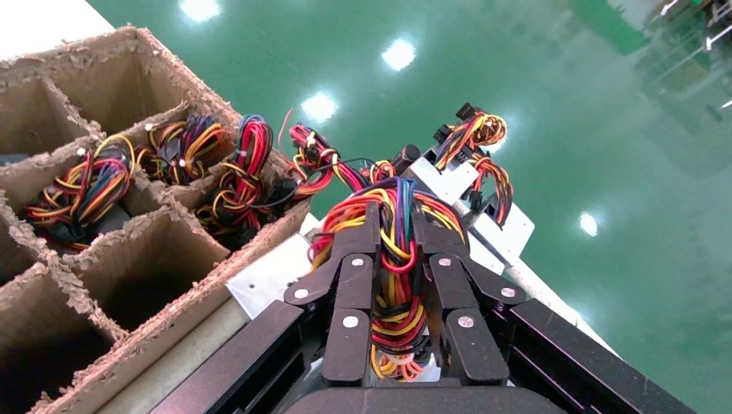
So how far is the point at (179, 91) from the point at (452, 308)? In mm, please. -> Looks like 388 millimetres.
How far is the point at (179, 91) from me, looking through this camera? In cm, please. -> I'd say 38.3 centimetres.
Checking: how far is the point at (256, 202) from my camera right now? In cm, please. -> Roughly 37.5 centimetres from the viewpoint.
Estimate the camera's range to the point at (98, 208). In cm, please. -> I'd say 30.2 centimetres.
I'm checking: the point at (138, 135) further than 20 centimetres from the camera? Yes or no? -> yes
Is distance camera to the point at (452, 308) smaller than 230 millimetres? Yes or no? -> yes
